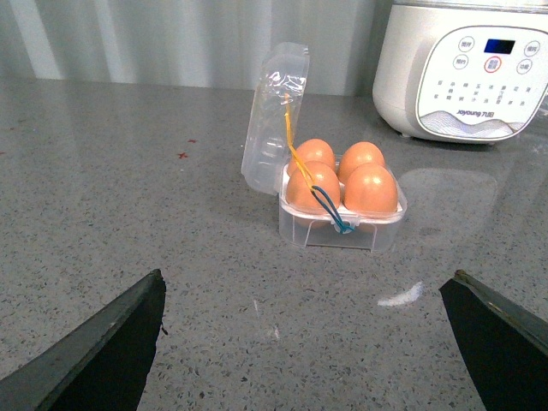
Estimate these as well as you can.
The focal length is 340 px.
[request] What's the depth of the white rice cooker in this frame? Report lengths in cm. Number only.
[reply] 40.6
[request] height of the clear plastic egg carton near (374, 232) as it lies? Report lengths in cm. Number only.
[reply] 3.3
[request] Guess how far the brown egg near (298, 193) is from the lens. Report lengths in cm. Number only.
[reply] 25.8
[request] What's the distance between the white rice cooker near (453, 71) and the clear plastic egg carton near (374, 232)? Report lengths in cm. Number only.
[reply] 27.3
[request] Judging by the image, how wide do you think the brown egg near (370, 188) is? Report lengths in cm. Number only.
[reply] 3.9
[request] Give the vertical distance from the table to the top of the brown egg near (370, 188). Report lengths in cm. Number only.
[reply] 6.1
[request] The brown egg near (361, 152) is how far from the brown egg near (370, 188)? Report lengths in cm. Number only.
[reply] 5.5
